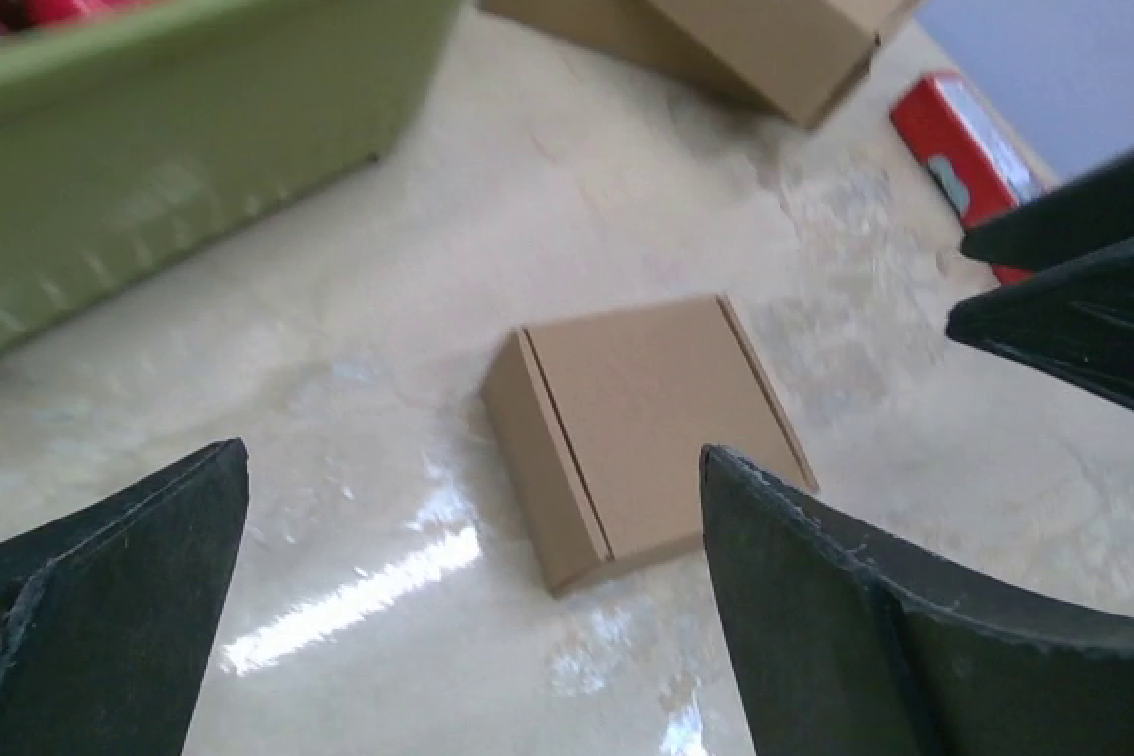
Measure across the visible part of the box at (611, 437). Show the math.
Actual span ≈ 12.2 cm
Edge pixels: (510, 472), (767, 384)
Apparent span = sqrt((767 - 510)^2 + (472 - 384)^2) = 272 px
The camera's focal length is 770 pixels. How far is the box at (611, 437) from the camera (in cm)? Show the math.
Distance = focal length * actual span / apparent span = 770 * 12.2 / 272 = 34.5 cm
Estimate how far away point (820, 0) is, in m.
0.412
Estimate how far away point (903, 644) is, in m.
0.074
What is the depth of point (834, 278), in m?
0.488
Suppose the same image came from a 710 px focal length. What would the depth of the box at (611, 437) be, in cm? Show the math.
Distance = focal length * actual span / apparent span = 710 * 12.2 / 272 = 31.8 cm
